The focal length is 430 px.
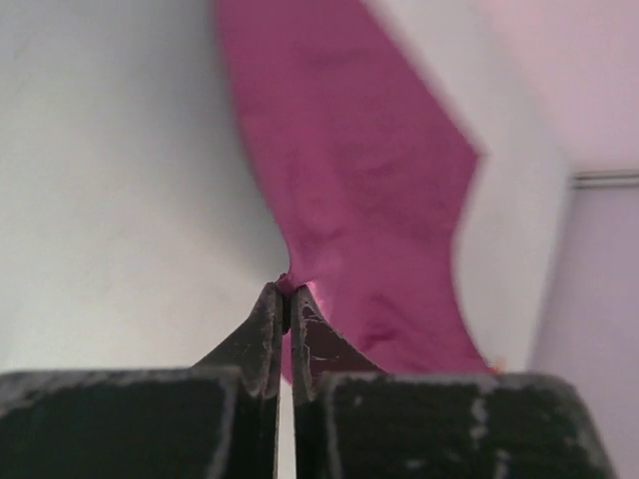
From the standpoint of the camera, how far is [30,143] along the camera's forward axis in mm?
278

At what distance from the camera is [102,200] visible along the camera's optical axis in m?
0.311

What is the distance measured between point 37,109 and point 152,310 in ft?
0.556

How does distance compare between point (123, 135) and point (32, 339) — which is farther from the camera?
point (123, 135)

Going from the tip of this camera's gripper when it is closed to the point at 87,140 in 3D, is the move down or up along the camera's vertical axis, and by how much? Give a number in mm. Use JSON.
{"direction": "up", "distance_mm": 91}

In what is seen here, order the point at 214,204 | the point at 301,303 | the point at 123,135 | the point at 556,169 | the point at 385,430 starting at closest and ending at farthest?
the point at 385,430 → the point at 301,303 → the point at 123,135 → the point at 214,204 → the point at 556,169

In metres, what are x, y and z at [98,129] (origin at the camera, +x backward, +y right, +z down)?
(-0.307, -0.164, -0.082)

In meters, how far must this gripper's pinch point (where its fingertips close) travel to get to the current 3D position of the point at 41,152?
0.239

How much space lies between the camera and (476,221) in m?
0.688

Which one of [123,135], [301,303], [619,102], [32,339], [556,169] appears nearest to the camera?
[301,303]

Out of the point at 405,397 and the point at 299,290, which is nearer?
the point at 405,397

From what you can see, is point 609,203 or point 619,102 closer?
point 619,102

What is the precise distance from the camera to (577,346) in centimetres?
86.3

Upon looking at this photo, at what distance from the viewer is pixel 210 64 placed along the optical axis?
36.5 centimetres

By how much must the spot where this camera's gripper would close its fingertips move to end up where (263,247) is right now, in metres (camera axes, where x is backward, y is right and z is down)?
(-0.265, -0.045, -0.010)

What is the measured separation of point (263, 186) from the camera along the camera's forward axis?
405 millimetres

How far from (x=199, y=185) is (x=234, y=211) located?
41mm

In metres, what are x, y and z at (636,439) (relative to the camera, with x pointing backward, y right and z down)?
(-0.748, 0.533, 0.338)

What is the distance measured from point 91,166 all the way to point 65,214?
0.040m

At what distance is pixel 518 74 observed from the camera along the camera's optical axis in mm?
741

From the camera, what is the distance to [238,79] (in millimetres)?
376

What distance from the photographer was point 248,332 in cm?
9.6

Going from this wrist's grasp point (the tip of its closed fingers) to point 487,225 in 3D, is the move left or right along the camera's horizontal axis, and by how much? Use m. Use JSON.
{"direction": "right", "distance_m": 0.282}

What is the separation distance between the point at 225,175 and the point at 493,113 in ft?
1.674

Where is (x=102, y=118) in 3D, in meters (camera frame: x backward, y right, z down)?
(-0.308, -0.162, -0.090)

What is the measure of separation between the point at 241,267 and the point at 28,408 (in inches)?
14.63

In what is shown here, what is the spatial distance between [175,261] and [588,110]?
76.4cm
